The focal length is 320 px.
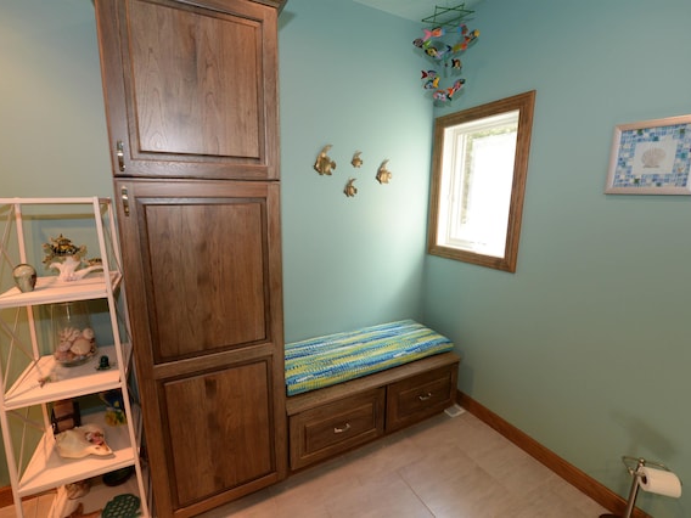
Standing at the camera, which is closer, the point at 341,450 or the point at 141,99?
the point at 141,99

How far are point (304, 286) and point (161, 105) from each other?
128cm

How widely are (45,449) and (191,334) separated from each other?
0.86 meters

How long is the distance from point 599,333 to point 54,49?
2.79 metres

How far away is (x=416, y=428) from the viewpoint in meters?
2.14

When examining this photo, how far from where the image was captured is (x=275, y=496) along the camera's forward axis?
162 cm

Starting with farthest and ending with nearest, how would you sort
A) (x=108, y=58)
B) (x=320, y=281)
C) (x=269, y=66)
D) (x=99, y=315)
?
(x=320, y=281) → (x=99, y=315) → (x=269, y=66) → (x=108, y=58)

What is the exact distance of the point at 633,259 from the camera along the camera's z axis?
4.80ft

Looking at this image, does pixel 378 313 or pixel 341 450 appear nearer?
pixel 341 450

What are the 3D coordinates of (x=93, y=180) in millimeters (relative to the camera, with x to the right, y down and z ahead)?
(-1170, -363, 1415)

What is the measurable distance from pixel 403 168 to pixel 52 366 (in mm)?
2249

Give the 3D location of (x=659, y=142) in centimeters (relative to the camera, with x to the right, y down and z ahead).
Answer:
(128, -47, 134)

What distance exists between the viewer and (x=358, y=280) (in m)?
2.28

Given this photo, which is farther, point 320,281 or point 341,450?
point 320,281

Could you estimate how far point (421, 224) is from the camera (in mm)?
2487

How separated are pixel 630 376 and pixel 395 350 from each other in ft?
3.72

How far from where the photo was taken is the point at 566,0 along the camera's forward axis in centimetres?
157

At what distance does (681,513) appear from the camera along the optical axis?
140 centimetres

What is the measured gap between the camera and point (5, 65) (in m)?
1.23

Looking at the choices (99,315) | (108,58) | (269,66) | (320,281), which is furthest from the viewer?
(320,281)

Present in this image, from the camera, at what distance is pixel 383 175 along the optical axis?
2.21 metres

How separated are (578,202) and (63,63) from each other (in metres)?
2.45

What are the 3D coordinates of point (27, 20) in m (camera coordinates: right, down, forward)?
(-1.29, -0.97, 1.23)
